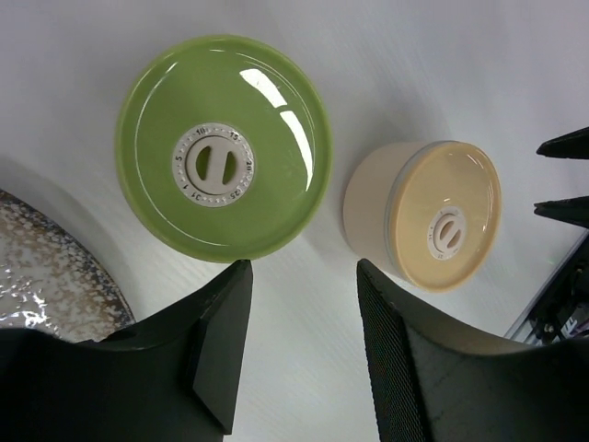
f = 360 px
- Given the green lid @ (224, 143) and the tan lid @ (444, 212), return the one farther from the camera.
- the tan lid
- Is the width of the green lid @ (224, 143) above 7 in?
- no
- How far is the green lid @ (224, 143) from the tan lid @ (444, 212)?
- about 7.0 in
